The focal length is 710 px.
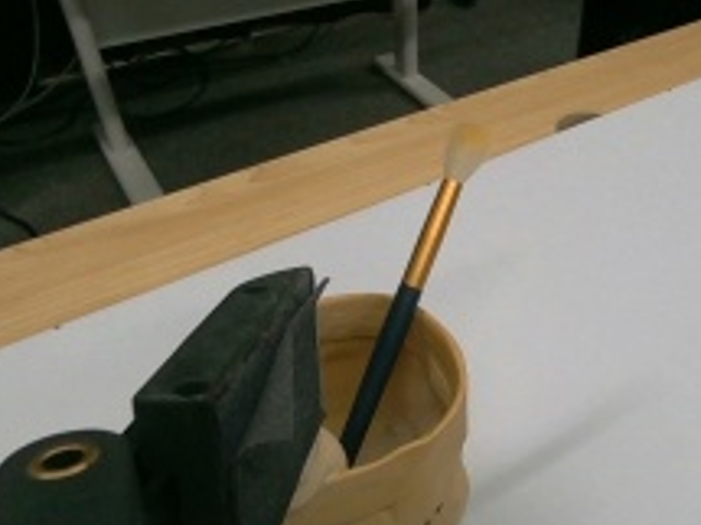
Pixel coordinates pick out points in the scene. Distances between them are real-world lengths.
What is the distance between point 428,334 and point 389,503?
0.174 feet

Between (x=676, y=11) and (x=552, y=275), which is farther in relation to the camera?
(x=676, y=11)

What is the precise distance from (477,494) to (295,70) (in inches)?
74.91

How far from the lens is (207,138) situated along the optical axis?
178.8 centimetres

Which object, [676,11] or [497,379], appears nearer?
[497,379]

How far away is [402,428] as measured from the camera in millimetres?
255

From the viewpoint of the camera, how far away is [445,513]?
21.7 centimetres

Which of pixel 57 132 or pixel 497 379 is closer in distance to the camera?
pixel 497 379

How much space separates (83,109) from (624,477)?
1.92 m

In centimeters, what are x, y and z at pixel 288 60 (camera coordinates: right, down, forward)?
(-16.7, -57.8, 209.1)

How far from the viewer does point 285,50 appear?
7.020ft

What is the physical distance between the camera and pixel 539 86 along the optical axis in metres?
0.52

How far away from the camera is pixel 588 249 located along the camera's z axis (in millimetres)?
355

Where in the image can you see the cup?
(366, 461)

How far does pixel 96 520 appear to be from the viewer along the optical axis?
0.204 feet

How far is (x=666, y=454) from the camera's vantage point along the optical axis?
0.26 meters

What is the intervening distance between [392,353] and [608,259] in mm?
180

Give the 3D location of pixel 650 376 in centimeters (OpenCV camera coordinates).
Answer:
(13.0, 5.0, 29.0)
